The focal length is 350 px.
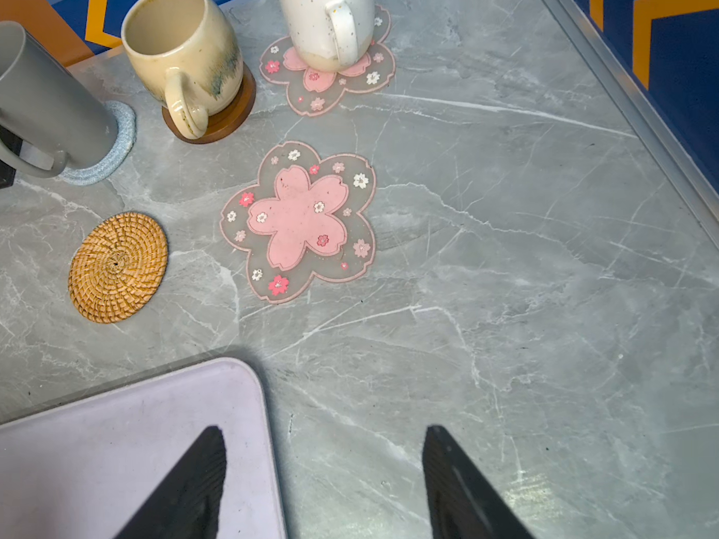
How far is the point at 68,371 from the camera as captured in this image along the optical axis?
30.4 centimetres

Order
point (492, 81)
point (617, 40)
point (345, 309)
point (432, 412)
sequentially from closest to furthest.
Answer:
point (432, 412) → point (345, 309) → point (492, 81) → point (617, 40)

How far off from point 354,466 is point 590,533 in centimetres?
15.1

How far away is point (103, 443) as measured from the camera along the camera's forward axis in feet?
0.925

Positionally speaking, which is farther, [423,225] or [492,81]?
[492,81]

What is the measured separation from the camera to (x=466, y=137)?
0.330m

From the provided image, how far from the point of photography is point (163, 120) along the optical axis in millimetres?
376

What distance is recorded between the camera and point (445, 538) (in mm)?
88

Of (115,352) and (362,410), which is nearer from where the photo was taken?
(362,410)

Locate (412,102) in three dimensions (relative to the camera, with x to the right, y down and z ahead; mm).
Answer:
(52, -156, 346)

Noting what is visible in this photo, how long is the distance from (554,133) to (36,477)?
0.529 metres

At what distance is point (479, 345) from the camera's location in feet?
0.922

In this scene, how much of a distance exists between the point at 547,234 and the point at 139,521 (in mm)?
313

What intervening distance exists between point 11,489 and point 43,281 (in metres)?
0.175

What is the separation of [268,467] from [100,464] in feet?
0.478

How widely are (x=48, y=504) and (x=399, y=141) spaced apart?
1.386 feet

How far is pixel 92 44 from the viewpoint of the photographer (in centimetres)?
43.6

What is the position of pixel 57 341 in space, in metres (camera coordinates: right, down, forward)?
(-0.294, 0.065, 0.313)

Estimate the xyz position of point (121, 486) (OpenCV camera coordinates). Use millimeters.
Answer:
(-192, 163, 272)

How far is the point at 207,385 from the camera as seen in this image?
11.30 inches

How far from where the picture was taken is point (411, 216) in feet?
1.031

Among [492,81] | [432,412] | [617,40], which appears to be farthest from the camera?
[617,40]

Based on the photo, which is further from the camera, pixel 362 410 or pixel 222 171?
pixel 222 171
